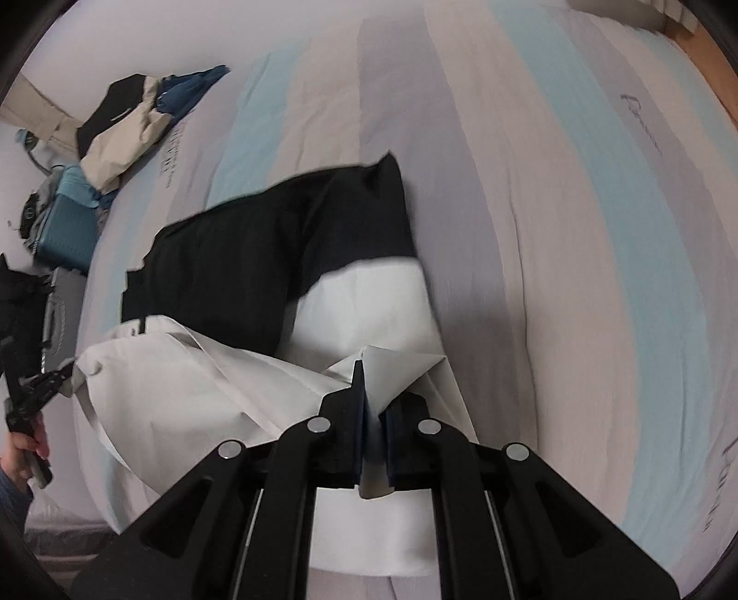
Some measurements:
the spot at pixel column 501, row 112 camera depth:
29.5cm
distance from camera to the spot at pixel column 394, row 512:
20.3cm
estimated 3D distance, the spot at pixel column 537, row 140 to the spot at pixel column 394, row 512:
44.0cm
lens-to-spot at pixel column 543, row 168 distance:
26.4cm
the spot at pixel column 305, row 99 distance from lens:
39.9cm
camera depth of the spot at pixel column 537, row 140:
27.5cm
